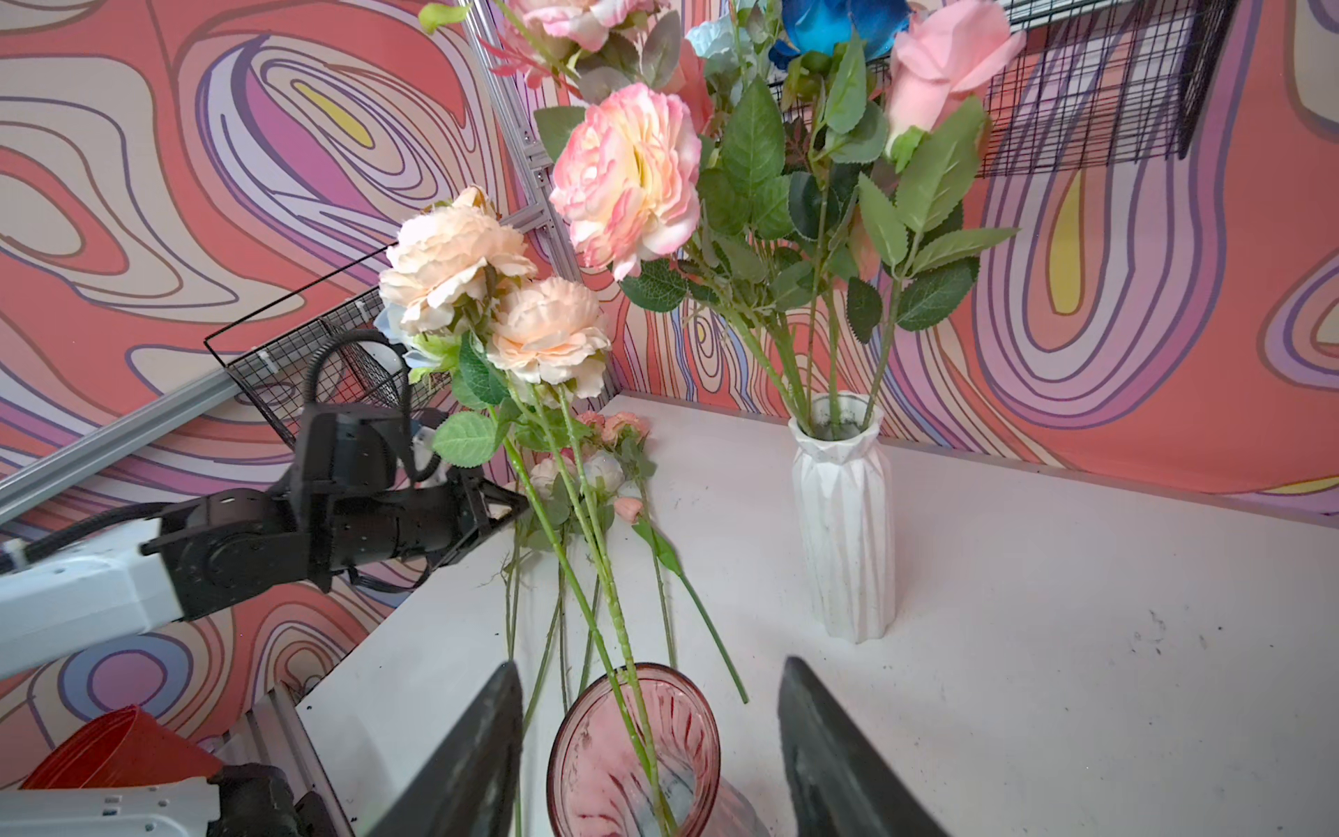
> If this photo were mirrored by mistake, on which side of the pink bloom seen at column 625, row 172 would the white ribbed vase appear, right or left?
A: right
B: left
B
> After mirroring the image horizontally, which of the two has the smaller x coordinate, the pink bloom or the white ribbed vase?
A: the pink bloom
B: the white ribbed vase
B
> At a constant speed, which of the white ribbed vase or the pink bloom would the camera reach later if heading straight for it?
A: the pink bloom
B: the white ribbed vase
B
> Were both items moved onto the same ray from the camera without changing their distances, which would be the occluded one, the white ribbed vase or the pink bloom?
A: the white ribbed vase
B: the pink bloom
A
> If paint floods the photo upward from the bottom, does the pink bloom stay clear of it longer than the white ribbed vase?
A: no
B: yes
B
